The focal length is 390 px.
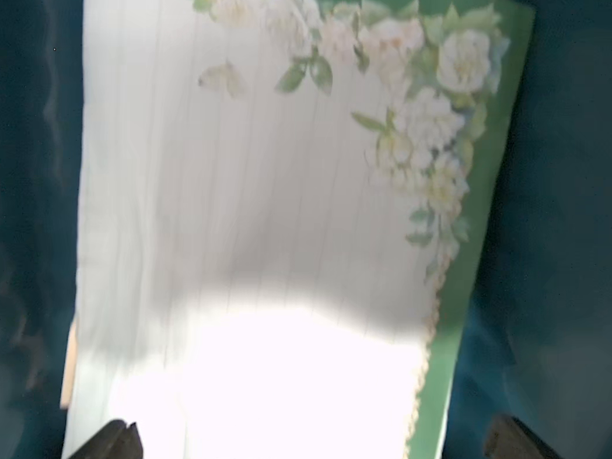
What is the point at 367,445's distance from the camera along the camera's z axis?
0.437 ft

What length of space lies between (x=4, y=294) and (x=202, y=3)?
0.299 ft

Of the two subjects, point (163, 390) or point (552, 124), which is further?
point (163, 390)

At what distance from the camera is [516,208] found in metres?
0.118

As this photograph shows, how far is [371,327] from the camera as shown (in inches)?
4.91

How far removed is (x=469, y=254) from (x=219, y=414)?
0.305 feet

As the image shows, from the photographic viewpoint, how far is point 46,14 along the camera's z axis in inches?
4.29

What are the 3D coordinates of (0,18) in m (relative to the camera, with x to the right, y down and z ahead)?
(-0.077, -0.050, 0.099)

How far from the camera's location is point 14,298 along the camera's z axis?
0.371 ft

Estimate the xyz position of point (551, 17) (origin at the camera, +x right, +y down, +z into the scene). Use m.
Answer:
(0.067, -0.054, 0.104)

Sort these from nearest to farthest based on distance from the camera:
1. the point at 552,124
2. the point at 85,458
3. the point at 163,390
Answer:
the point at 85,458
the point at 552,124
the point at 163,390

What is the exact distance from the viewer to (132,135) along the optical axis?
0.107 metres

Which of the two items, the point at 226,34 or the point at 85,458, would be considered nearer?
the point at 85,458

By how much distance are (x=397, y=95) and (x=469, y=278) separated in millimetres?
57

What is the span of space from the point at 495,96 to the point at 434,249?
46 mm

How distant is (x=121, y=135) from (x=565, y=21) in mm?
121

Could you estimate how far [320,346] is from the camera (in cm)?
12.6

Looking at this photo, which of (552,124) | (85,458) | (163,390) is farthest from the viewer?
(163,390)

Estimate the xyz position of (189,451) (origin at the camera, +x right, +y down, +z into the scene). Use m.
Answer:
(-0.038, 0.068, 0.132)

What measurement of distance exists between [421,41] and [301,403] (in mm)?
111

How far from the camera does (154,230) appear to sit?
0.372ft

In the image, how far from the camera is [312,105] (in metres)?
0.113
